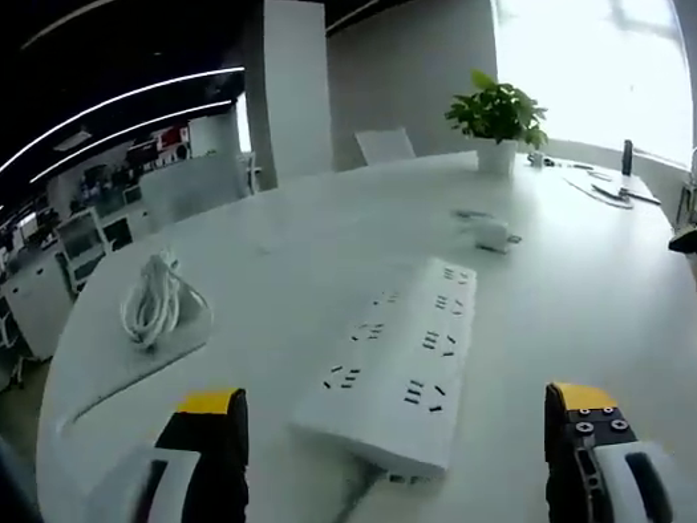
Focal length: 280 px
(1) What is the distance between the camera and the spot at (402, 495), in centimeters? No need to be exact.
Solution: Roughly 11cm
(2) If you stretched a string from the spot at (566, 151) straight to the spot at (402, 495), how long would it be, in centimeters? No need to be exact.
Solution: Roughly 243cm
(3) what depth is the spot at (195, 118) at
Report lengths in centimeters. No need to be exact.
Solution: Roughly 458cm
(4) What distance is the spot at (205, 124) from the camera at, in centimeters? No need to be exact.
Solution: Roughly 475cm
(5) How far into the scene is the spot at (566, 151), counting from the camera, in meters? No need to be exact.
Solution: Roughly 1.59m
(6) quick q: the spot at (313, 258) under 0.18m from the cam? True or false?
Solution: False
